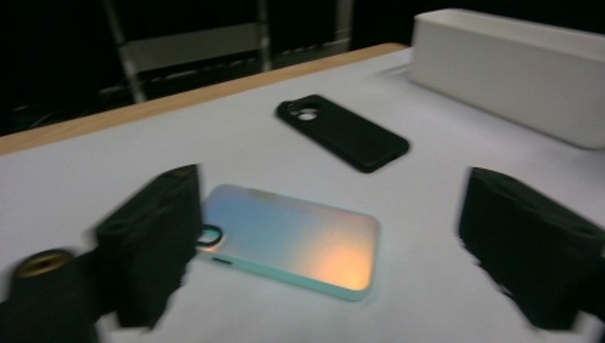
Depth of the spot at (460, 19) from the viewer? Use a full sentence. In this image, the depth of the spot at (460, 19) is roughly 47.6 cm.
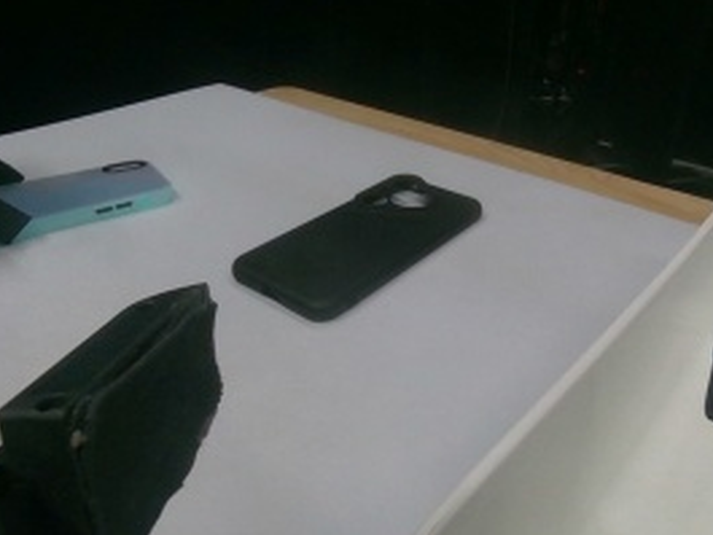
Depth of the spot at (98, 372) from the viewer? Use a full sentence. In this image, the depth of the spot at (98, 372) is roughly 7.0 cm.
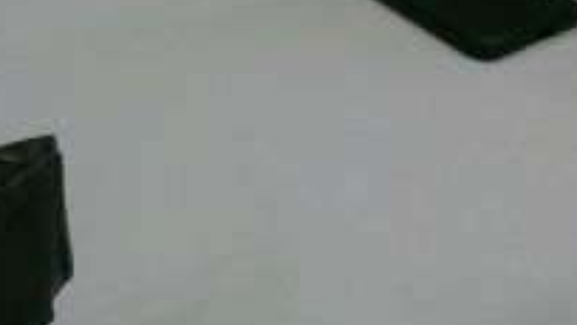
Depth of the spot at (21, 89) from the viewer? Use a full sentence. In this image, the depth of the spot at (21, 89) is roughly 26.4 cm.
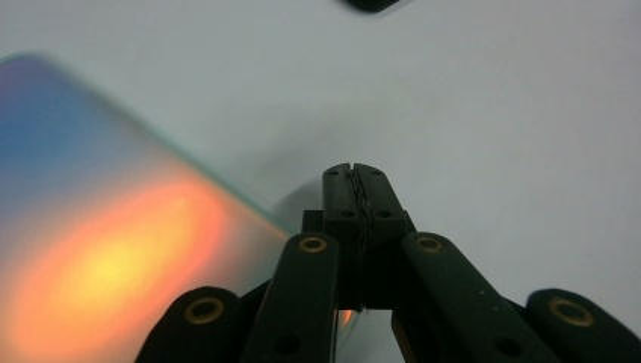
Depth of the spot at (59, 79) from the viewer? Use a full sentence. In this image, the depth of the spot at (59, 79) is roughly 12.0 cm.
